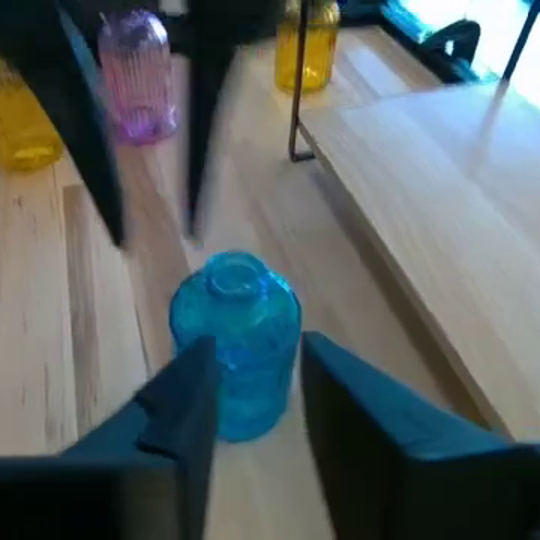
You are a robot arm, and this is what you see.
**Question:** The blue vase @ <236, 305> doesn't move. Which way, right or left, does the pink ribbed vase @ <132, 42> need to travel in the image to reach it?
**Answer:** Right

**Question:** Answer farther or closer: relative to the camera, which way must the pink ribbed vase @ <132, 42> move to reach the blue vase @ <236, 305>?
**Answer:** Closer

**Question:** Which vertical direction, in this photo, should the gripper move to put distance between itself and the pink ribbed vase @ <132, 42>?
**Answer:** Down

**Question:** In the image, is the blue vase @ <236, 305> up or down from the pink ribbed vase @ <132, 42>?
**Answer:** Down

